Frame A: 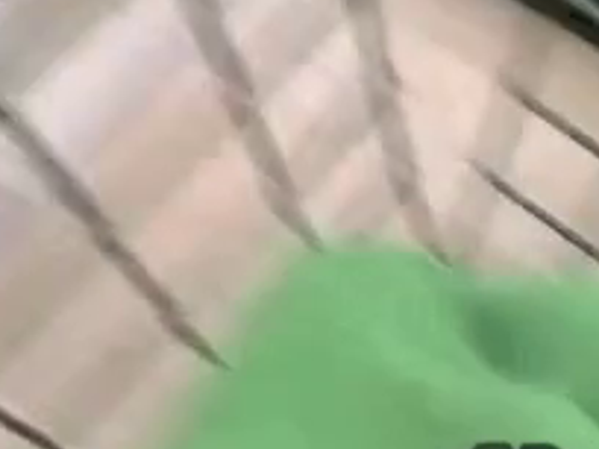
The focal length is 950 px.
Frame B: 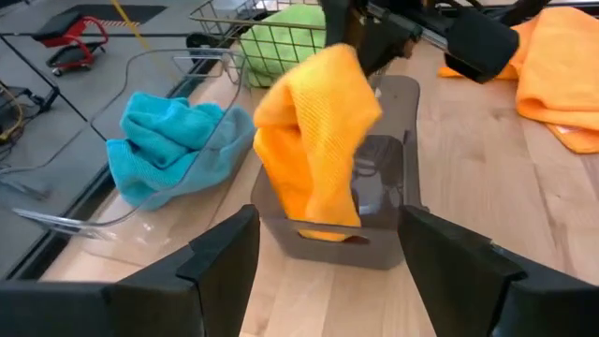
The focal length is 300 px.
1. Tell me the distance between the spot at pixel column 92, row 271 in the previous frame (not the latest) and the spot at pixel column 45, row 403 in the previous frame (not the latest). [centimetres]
Approx. 3.3 cm.
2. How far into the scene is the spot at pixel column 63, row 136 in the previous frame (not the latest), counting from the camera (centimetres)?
Approx. 24.8 cm.
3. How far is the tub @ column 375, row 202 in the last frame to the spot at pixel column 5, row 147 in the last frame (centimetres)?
Approx. 266.5 cm.
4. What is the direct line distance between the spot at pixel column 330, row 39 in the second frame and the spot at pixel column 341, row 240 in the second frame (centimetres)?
Approx. 15.2 cm.
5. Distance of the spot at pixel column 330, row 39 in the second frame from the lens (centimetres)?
Approx. 22.1 cm.
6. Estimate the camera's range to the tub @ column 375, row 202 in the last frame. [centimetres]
Approx. 32.5 cm.
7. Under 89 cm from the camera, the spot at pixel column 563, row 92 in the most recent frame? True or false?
True.
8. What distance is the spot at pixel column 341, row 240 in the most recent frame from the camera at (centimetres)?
Approx. 24.0 cm.
